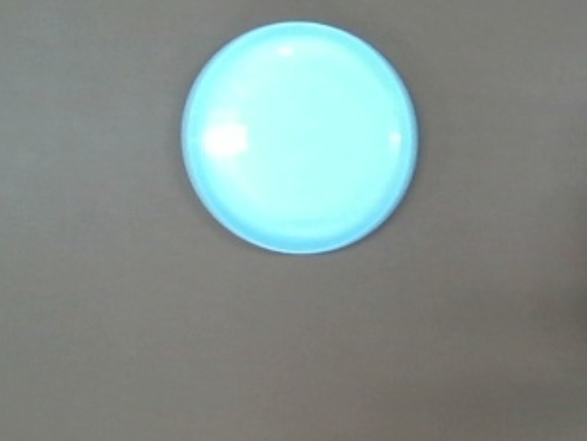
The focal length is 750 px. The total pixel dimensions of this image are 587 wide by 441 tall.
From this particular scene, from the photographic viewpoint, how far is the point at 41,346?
646mm

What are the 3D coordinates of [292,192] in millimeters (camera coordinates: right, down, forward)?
(1, -22, 631)

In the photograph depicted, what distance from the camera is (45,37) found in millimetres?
639

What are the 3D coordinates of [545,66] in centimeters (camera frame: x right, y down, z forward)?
(21.5, -13.2, 62.4)

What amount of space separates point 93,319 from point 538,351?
1.257 feet

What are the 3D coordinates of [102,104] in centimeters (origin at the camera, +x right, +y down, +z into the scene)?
(-15.2, -9.2, 63.9)

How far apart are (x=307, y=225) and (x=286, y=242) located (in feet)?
0.077

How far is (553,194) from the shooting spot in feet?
2.053

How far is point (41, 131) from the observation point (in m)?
0.641

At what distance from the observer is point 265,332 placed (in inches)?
25.12

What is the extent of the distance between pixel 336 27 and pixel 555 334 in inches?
12.70

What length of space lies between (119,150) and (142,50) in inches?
3.25

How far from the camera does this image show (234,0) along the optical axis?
2.075ft

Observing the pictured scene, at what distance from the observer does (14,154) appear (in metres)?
0.642

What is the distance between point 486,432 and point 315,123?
1.007 ft

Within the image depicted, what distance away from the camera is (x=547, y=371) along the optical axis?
62.9 cm

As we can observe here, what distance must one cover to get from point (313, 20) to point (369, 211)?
16.4 centimetres

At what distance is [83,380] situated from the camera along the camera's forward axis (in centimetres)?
64.5
